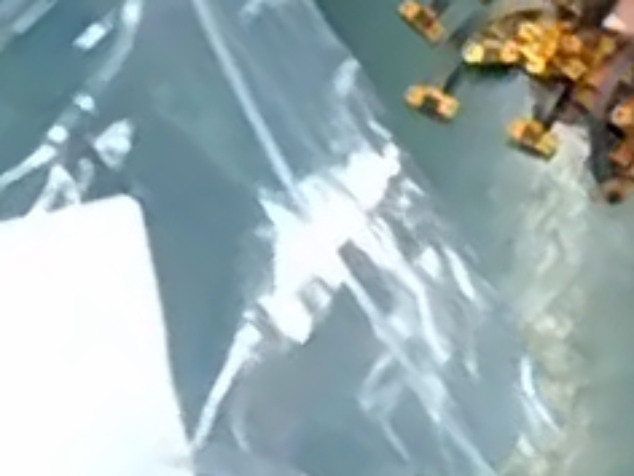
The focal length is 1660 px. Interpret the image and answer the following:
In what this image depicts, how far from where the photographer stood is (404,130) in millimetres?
352

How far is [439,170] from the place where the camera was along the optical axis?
0.351m

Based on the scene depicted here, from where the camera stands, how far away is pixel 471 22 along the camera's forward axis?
34.3cm

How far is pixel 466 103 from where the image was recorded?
0.348 meters

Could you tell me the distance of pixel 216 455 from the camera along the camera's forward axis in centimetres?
24.1

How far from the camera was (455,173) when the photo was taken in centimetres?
35.1

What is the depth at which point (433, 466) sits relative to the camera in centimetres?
23.8

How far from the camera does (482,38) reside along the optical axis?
34.2 centimetres
